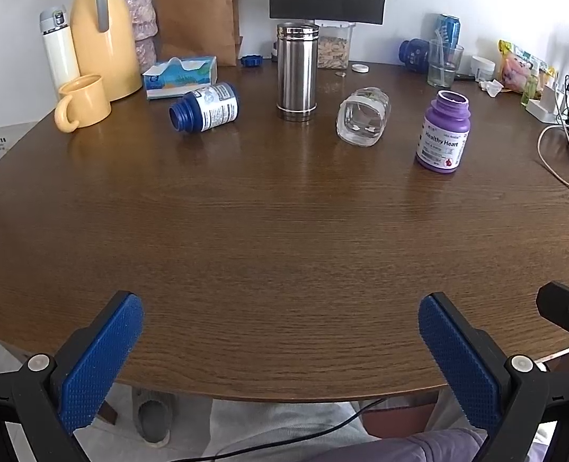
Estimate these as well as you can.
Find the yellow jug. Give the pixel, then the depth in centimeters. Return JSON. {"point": [103, 32], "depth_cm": 46}
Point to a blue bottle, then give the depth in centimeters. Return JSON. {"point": [205, 109], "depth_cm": 42}
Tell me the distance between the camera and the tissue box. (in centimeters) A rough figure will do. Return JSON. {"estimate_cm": 53}
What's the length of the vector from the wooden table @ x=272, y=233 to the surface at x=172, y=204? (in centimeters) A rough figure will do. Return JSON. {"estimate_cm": 12}
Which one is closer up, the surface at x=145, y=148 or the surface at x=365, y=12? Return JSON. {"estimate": "surface at x=145, y=148"}
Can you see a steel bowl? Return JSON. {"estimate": false}
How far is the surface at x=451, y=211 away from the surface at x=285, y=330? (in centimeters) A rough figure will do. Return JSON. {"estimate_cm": 23}
